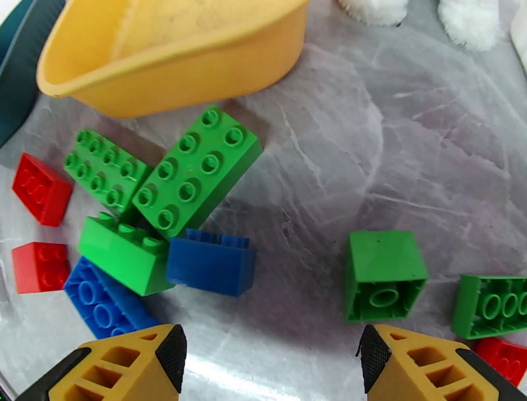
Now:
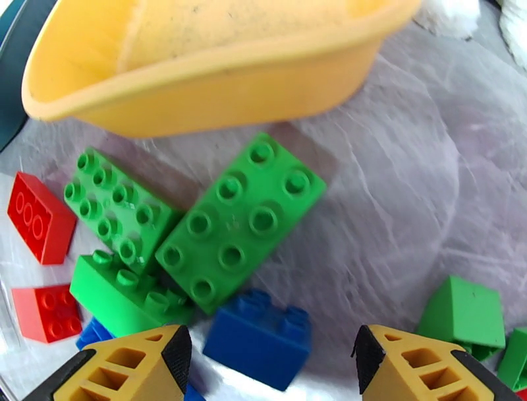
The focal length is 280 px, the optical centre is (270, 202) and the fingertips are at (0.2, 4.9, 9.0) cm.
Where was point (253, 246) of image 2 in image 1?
[203, 183]
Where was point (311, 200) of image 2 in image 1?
[245, 148]
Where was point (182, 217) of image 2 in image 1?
[153, 169]
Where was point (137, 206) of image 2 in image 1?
[121, 164]
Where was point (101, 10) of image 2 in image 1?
[96, 20]
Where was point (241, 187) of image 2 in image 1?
[195, 142]
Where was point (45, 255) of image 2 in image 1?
[45, 216]
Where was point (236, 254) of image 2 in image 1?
[190, 190]
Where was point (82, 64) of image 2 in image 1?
[82, 63]
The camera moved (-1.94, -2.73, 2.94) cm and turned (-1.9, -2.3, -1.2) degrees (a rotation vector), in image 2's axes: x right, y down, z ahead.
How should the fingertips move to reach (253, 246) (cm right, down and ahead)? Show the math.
Match in image 1: (203, 183)
Lens distortion: small
With the camera's turn undone = (203, 183) rotated by (1.9, 2.3, 1.2) degrees = (215, 173)
Disparity in y = 173 - 246 = -73 px
Pixels from centre = 173 - 202 = -29 px
Depth = (focal length * move down - pixels from centre * move ahead) / disparity = (280 * (-2.73) - (-29) * 2.94) / (-73) = (-764.4 - (-85.26)) / (-73) = -679.14 / (-73) = 9.3 cm
Right of the camera = (x - centre x) * depth / focal length = (253 - 270) * 9.3 / 280 = -0.6 cm
Down from the camera = (y - centre y) * depth / focal length = (246 - 202) * 9.3 / 280 = 1.5 cm
From the fingertips = (right, down, depth) - fingertips = (-0.6, 1.5, 9.3) - (0.2, 4.9, 9.0) = (-0.8, -3.4, 0.3) cm
Between the fingers? no
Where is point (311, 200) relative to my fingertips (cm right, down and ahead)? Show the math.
Match in image 1: (245, 148)
Lens distortion: small
With the camera's turn undone = (245, 148) rotated by (1.9, 2.3, 1.2) degrees = (257, 138)
Disparity in y = 138 - 200 = -62 px
Pixels from centre = 138 - 202 = -64 px
Depth = (focal length * move down - pixels from centre * move ahead) / disparity = (280 * (-2.73) - (-64) * 2.94) / (-62) = (-764.4 - (-188.16)) / (-62) = -576.24 / (-62) = 9.3 cm
Right of the camera = (x - centre x) * depth / focal length = (311 - 270) * 9.3 / 280 = 1.4 cm
Down from the camera = (y - centre y) * depth / focal length = (200 - 202) * 9.3 / 280 = -0.1 cm
From the fingertips = (right, down, depth) - fingertips = (1.4, -0.1, 9.3) - (0.2, 4.9, 9.0) = (1.2, -5.0, 0.3) cm
Between the fingers? no
